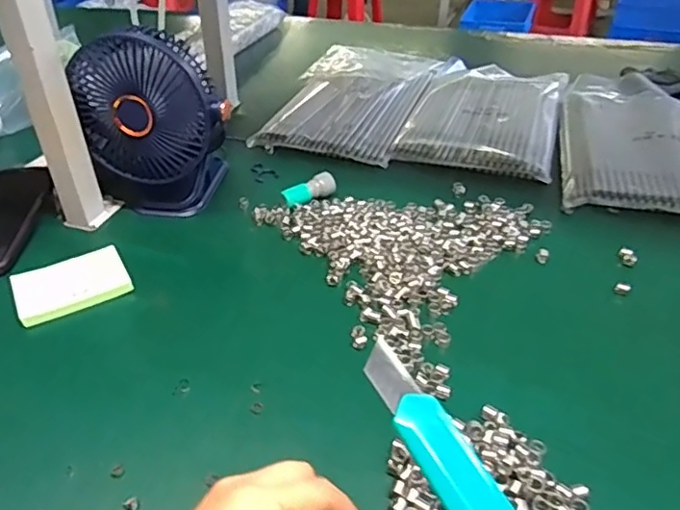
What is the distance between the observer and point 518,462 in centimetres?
37.4

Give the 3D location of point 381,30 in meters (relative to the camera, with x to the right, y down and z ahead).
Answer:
(0.082, -0.453, 1.195)

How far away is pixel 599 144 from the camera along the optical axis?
0.72 meters

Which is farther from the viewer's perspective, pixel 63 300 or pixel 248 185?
pixel 248 185

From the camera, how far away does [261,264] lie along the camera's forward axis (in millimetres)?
560

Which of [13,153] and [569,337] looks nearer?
[569,337]

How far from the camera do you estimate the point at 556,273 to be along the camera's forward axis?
0.56m

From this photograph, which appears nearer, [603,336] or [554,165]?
[603,336]

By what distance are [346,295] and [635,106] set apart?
21.22 inches

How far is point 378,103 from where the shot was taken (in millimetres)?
830

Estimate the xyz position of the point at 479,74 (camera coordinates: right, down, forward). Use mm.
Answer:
(213, -278, 922)

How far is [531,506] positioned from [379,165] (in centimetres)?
45.0

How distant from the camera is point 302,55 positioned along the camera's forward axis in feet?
3.86

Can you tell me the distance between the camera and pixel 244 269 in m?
0.56

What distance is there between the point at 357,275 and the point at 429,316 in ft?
0.25

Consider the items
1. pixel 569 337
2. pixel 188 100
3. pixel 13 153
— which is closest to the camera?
pixel 569 337

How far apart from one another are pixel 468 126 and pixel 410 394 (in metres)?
0.58

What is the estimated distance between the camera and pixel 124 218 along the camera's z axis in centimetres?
63.1

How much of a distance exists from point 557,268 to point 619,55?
0.67m

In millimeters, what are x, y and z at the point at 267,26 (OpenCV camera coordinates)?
(-144, -455, 1163)

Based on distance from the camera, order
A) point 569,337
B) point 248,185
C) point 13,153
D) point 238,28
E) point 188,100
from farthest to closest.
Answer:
point 238,28 > point 13,153 > point 248,185 > point 188,100 > point 569,337

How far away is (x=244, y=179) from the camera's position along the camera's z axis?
0.69 m

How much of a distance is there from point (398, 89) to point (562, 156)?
0.27 meters
